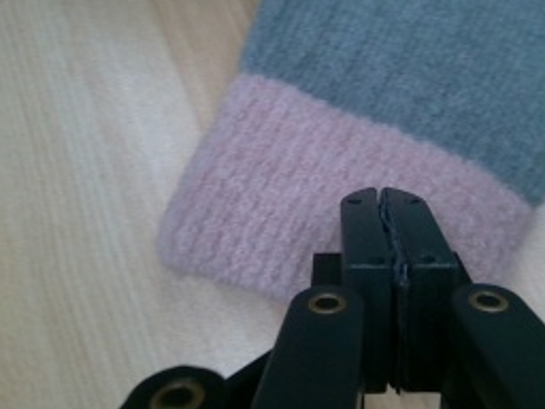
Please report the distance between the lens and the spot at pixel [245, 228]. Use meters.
Roughly 0.125 meters from the viewpoint.
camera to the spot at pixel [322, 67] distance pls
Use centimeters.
I'd estimate 12.9 centimeters.
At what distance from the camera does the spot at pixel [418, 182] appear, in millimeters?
Somewhere near 120 millimeters.
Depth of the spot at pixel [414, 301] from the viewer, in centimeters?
The depth is 7.1 centimeters.
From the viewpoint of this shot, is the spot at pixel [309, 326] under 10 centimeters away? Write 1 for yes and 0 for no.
1
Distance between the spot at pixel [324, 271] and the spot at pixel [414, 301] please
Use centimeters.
About 1.9 centimeters.
